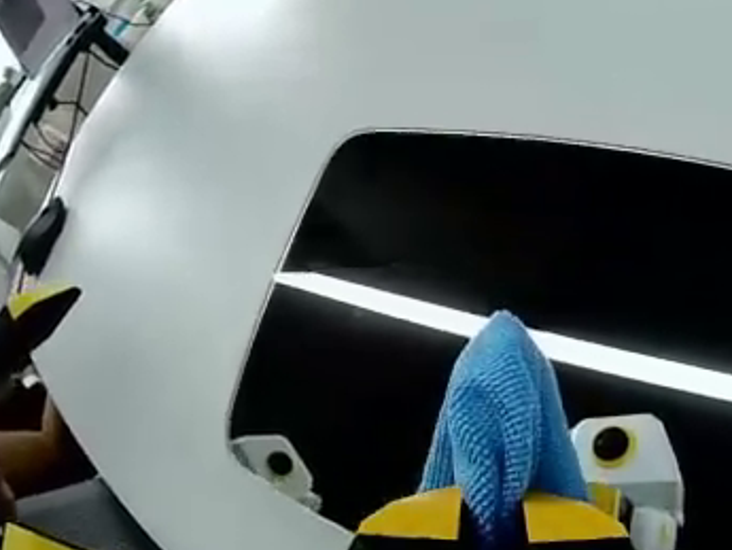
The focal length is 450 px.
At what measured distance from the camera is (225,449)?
0.618 feet

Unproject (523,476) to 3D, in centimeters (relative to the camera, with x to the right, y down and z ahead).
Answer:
(3.4, 4.6, 8.9)

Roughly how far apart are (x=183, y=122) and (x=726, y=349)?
37.8 cm

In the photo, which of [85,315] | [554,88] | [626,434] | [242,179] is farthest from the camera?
[85,315]

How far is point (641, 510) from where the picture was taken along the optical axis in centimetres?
9.6

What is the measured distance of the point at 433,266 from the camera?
162 mm

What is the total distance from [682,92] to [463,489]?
172 millimetres

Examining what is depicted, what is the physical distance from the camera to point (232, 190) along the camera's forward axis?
252 mm

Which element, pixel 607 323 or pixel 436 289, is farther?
pixel 436 289

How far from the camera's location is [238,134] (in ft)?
0.900

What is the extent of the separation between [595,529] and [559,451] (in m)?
0.026

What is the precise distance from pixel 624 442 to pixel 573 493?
30 millimetres

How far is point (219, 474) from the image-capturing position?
0.186m

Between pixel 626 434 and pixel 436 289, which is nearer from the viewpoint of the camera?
pixel 626 434

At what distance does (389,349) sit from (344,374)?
20 mm

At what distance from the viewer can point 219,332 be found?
21.5cm

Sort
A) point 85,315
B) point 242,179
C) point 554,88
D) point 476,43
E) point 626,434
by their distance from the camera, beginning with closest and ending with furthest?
point 626,434 → point 554,88 → point 476,43 → point 242,179 → point 85,315

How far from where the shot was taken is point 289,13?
32.3 centimetres

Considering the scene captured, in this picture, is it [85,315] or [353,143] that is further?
[85,315]

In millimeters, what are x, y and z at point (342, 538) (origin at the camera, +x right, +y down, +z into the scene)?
(-13, 97, 146)

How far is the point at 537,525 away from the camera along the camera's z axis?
74 mm

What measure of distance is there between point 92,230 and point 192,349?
0.775 feet

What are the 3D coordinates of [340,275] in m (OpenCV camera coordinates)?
(-0.010, 0.000, 0.183)
